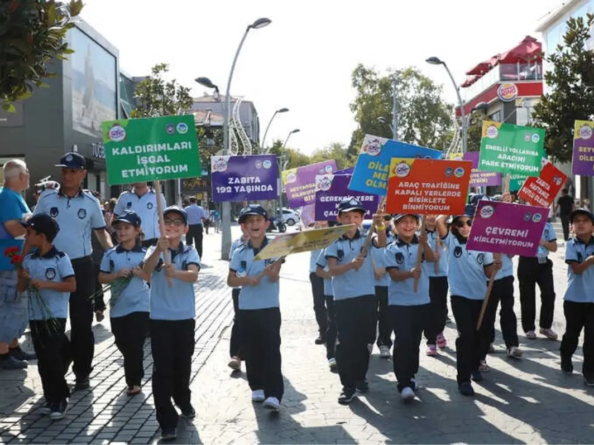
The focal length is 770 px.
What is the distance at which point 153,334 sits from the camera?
6.04 metres

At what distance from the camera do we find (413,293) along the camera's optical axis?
700cm

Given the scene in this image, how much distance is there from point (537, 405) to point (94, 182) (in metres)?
33.2

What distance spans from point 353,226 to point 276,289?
0.86m

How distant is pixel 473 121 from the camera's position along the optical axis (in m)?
59.2

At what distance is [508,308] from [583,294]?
4.71 ft

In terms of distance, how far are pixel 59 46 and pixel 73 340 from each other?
2670mm

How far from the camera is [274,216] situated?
59070 mm

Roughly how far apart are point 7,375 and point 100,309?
2.99 metres

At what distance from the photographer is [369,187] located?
8559mm

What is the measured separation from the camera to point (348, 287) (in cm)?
696

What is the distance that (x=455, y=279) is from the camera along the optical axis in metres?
7.36

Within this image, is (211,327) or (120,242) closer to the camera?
(120,242)

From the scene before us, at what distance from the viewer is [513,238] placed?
7179 mm

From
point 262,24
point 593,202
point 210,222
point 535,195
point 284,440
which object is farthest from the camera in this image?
point 210,222

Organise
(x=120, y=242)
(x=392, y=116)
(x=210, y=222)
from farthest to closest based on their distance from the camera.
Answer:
(x=392, y=116), (x=210, y=222), (x=120, y=242)

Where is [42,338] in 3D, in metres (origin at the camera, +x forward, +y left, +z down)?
(6.30, 2.07, 0.95)

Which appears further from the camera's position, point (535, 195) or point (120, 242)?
point (535, 195)

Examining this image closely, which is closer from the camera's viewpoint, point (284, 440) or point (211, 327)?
point (284, 440)

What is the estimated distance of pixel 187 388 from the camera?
20.3 ft

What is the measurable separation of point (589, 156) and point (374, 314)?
327 centimetres

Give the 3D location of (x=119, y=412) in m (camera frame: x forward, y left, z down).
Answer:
(6.48, 1.49, 1.59)

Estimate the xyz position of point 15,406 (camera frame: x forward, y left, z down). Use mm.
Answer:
(6706, 2436, 1591)
